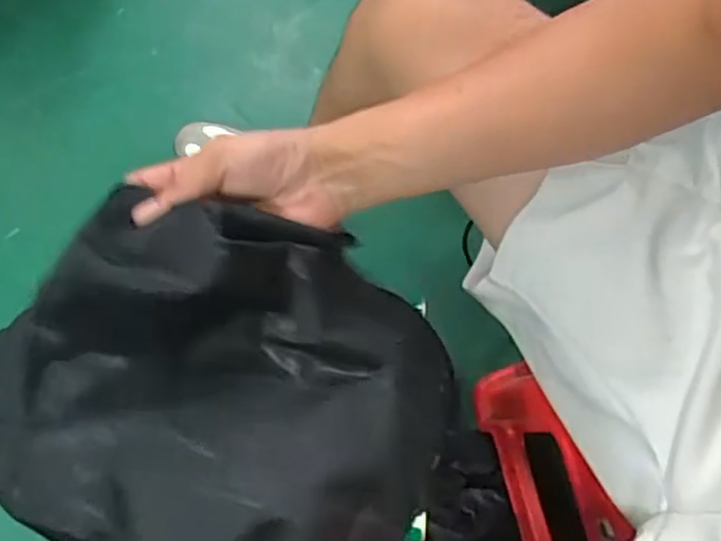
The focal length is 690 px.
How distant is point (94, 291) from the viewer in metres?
0.349

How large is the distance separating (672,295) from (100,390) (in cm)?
36.1

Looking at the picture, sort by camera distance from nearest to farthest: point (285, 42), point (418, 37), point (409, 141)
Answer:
point (409, 141)
point (418, 37)
point (285, 42)

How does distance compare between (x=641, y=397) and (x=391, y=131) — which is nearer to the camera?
(x=391, y=131)

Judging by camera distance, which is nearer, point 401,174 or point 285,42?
point 401,174

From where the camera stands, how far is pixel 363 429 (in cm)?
39.6

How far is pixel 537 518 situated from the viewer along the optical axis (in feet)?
2.456

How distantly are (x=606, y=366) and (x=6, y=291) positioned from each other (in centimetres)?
81.0

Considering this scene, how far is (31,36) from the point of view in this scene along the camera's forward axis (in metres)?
1.097

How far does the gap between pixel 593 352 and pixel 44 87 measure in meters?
0.879

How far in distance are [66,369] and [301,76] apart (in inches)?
29.61

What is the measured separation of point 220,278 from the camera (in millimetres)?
357

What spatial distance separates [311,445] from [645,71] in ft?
0.920

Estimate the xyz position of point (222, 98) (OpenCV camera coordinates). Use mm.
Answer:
(-210, -261, 1021)

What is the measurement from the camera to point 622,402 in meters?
0.517

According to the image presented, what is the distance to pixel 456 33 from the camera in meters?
0.467

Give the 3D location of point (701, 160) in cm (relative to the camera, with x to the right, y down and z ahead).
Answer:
(21.6, -7.1, 45.2)

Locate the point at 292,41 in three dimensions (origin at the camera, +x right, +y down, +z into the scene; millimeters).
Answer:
(-106, -354, 1039)

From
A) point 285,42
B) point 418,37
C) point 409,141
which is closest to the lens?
point 409,141

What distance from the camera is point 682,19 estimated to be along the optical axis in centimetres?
38.3

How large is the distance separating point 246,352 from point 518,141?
0.207 metres

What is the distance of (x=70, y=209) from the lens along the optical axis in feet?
3.253

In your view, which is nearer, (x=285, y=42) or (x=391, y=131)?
(x=391, y=131)
